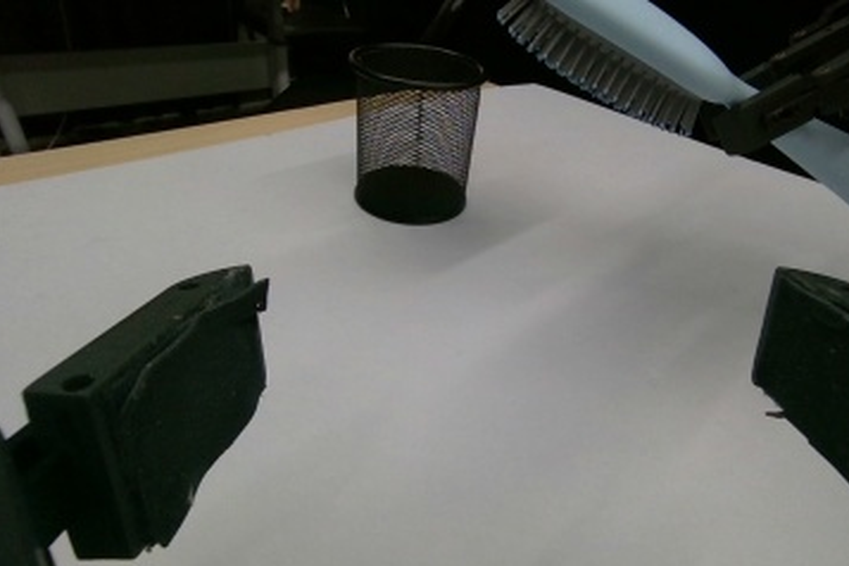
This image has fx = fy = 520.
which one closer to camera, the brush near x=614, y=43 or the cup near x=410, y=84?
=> the brush
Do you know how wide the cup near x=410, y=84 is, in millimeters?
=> 76 millimeters
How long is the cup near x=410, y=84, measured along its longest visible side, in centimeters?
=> 12.7 centimeters
